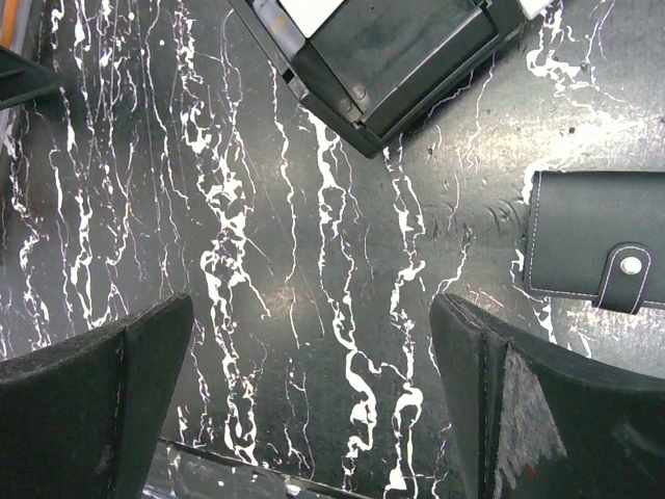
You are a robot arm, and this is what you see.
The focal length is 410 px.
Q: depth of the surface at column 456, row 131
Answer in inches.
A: 10.9 in.
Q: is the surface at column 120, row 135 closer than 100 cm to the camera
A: Yes.
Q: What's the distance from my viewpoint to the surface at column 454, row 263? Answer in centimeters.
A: 29.1 cm.
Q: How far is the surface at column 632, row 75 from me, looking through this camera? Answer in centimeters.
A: 23.2 cm.
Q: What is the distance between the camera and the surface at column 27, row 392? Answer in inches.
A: 2.6 in.
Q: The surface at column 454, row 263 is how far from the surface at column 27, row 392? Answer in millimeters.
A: 263 mm.
